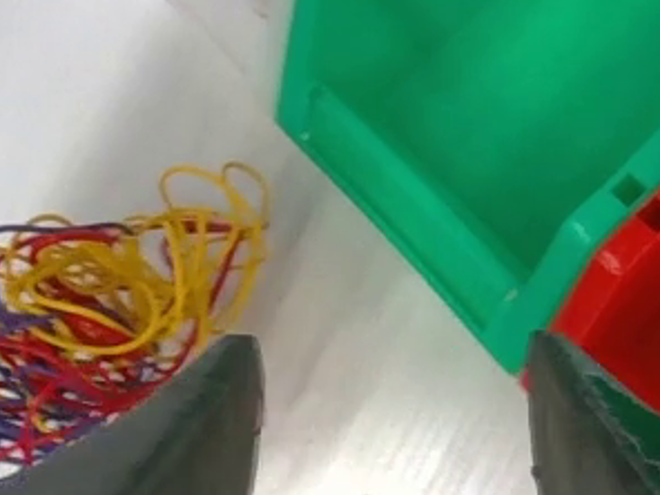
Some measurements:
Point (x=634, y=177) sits 9.1 inches from the camera.
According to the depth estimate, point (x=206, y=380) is 4.8 inches from the camera.
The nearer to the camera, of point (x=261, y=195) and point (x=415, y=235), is point (x=415, y=235).
